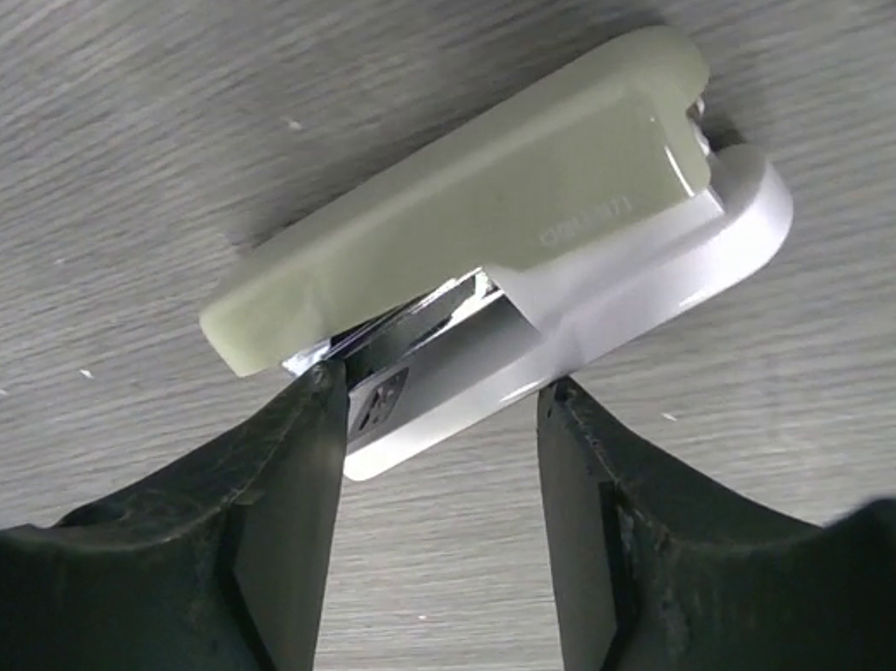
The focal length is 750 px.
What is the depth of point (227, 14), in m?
0.14
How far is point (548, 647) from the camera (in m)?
0.23
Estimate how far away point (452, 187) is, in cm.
11.7
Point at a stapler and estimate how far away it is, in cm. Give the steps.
Pixel: (498, 239)
Edges: (429, 146), (562, 376)
Size in pixels = sqrt((562 - 429)^2 + (376 - 146)^2) = 266 px
True size ≈ 4.6 cm
Distance = focal length * true size / size in pixels = 750 * 4.6 / 266 = 13.0 cm
